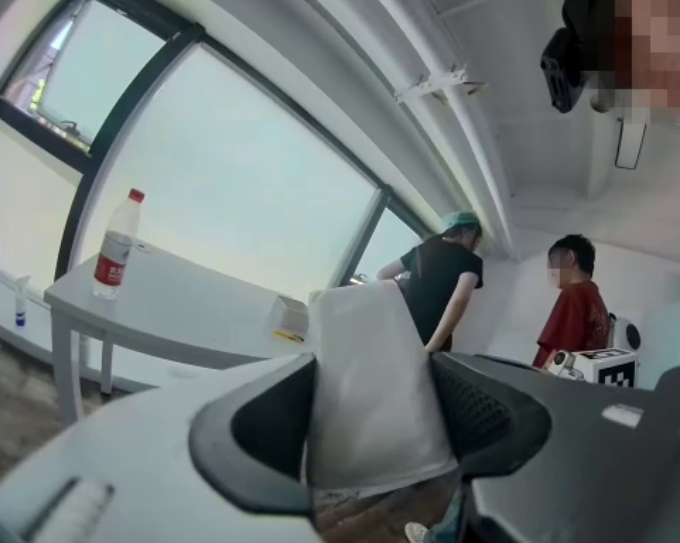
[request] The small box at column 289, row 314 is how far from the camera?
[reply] 72.5 cm
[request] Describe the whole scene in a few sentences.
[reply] A gripper holds a pale, flat-sided object up close in a bright white room with large windows. A white table on the left has a bottle with a red cap and label on it. Two people are in the background, one in a dark top and a green cap and the other in a red top.
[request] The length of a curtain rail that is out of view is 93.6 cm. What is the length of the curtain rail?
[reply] 93.6 cm
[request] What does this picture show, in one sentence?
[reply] It shows a wide-angle view of a gripper holding a whitish object in a room with a table, windows and two people.
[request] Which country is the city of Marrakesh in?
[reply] Marrakesh is in Morocco.
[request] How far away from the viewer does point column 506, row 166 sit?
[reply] 235.3 cm
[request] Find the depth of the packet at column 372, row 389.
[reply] 10.4 cm
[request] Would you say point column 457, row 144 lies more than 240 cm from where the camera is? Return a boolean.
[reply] false
